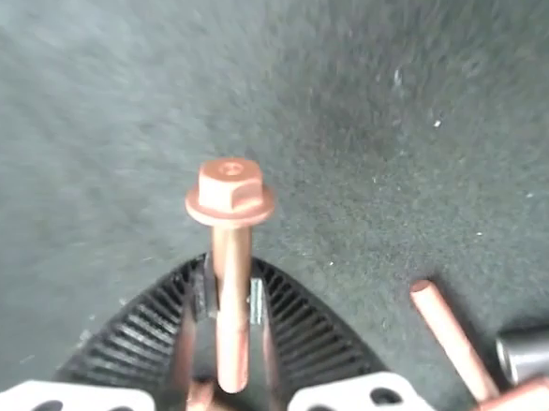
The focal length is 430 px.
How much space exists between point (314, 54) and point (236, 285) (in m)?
0.08

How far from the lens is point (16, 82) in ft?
0.53

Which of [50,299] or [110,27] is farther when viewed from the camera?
[50,299]

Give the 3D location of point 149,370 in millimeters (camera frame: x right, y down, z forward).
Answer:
(-24, 32, 83)

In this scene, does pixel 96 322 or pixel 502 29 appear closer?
pixel 502 29

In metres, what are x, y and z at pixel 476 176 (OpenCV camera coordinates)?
(0.072, -0.010, 0.155)

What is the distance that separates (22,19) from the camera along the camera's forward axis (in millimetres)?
151

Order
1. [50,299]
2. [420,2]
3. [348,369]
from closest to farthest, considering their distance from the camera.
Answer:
1. [348,369]
2. [420,2]
3. [50,299]

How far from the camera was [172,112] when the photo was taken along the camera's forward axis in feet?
0.52

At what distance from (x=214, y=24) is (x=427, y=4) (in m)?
0.07

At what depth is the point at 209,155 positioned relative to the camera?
0.17 metres

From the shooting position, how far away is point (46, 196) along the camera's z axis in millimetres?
182

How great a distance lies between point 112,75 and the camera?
0.512ft

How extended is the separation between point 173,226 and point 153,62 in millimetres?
66

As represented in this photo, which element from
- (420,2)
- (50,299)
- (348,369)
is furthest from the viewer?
(50,299)

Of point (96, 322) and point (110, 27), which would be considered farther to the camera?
point (96, 322)

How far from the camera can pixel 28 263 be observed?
19.9cm

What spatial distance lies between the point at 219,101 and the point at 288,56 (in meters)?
0.03

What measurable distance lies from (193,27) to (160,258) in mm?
97

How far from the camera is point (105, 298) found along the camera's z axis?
20.1 cm

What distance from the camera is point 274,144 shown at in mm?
159

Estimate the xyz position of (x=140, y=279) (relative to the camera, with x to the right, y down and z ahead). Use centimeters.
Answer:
(-6.1, 3.4, 19.4)

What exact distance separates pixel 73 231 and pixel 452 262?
160mm
